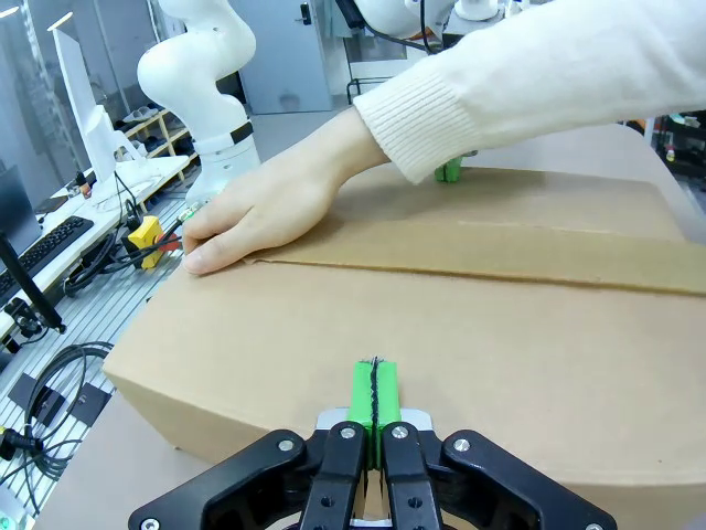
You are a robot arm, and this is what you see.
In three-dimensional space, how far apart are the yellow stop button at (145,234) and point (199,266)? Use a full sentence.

Going straight from the yellow stop button at (145,234) to point (199,266) covers 0.546m.

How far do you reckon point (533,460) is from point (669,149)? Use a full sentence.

The vector from point (533,460) to point (669,149) has a length of 2.662m.

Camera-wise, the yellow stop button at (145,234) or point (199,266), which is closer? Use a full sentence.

Of the yellow stop button at (145,234) and point (199,266), the one in front from the camera's view is point (199,266).

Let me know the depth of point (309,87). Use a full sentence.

The range from the camera to point (309,87) is 3.430m.

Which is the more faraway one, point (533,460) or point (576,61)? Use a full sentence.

Comparing how far point (533,460) and point (576,61) are from the camera, the farther is point (576,61).

